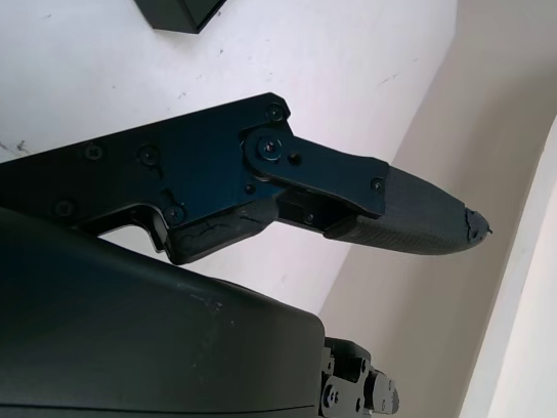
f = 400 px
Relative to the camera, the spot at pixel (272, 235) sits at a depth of 45.0 cm.
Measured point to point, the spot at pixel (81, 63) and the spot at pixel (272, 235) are 27.4 cm apart.
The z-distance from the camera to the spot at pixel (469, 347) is 72.7 cm.
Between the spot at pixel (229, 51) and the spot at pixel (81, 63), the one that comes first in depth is the spot at pixel (81, 63).
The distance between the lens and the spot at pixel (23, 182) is 7.0 cm.
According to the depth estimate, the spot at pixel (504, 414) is 63.2 cm from the camera.
